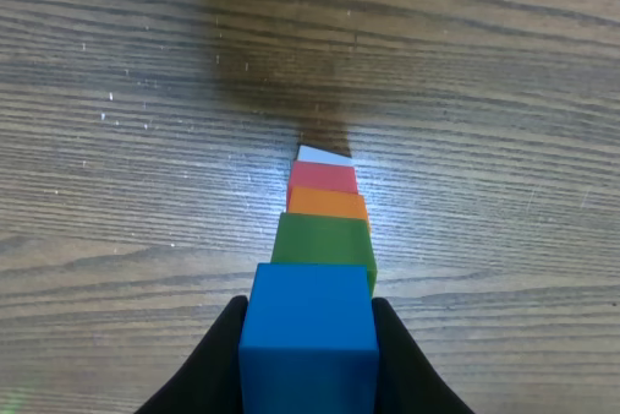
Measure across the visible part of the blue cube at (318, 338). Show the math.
True size ≈ 2.6 cm
Edge pixels: (241, 338), (376, 338)
Apparent size = 376 - 241 = 135 px
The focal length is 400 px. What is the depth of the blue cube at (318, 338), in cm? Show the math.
Depth = focal length * true size / apparent size = 400 * 2.6 / 135 = 7.7 cm
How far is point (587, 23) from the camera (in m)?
0.165
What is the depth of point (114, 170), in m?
0.198
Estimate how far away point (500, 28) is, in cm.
16.7
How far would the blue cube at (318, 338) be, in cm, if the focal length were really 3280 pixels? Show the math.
Depth = focal length * true size / apparent size = 3280 * 2.6 / 135 = 63.2 cm
